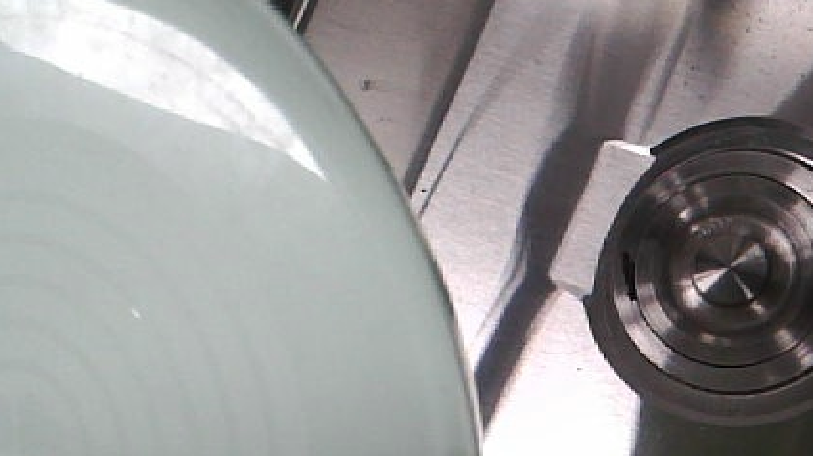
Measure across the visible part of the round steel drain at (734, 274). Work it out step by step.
Actual size ≈ 12.3 cm
Opposite edges: (697, 391), (783, 123)
Size in the image = √((783 − 697)² + (391 − 123)²) = 281 px
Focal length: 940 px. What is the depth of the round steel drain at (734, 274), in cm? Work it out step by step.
Distance from the camera = focal length × actual size / size in the image = 940 × 12.3 / 281 = 41.1 cm
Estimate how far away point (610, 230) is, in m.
0.440
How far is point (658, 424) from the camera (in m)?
0.414
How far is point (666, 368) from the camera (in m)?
0.420
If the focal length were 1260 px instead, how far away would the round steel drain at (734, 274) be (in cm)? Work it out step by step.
Distance from the camera = focal length × actual size / size in the image = 1260 × 12.3 / 281 = 55.2 cm
